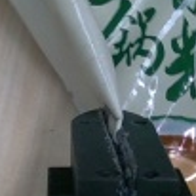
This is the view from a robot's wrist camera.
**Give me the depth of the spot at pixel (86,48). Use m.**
0.098 meters

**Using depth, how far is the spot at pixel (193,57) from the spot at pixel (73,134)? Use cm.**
4.9 centimeters

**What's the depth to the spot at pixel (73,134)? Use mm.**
90 millimeters

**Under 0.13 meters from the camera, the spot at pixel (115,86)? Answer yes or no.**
yes

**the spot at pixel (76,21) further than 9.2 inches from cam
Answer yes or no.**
no

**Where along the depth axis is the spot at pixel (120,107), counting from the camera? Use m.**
0.097 meters

